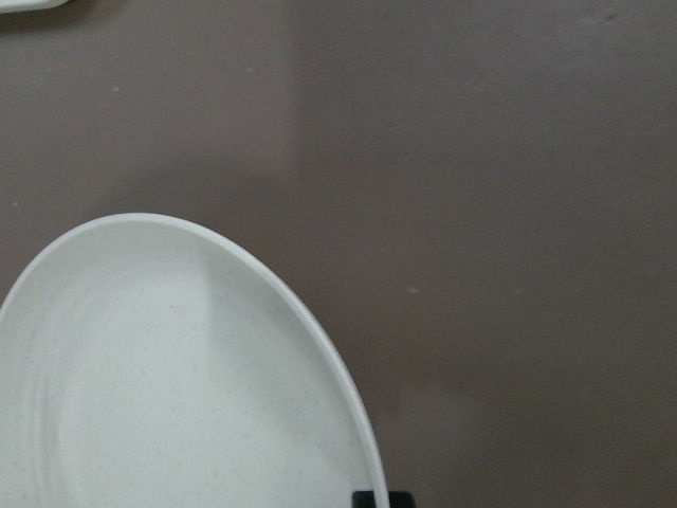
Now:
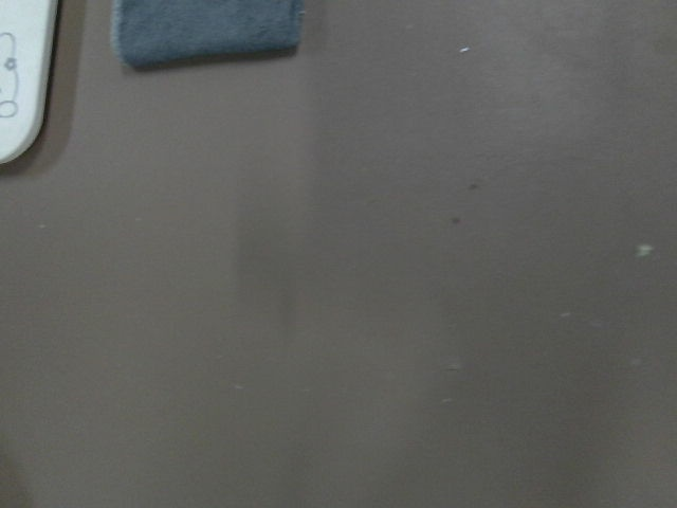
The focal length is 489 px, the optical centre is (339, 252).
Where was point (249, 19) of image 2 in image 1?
out of view
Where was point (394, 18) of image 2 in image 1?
out of view
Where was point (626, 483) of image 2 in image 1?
out of view
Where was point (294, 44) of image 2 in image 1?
out of view
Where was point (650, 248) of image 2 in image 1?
out of view
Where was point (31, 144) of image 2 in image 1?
out of view
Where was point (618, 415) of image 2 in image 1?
out of view
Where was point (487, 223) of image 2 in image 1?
out of view
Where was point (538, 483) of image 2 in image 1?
out of view
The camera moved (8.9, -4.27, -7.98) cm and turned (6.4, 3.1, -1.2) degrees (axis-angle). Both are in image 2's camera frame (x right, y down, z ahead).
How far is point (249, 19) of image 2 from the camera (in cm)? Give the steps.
In image 1: out of view, so can't triangulate
Depth ≈ 29.1 cm
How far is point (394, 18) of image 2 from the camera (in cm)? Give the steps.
In image 1: out of view, so can't triangulate
Depth ≈ 27.4 cm
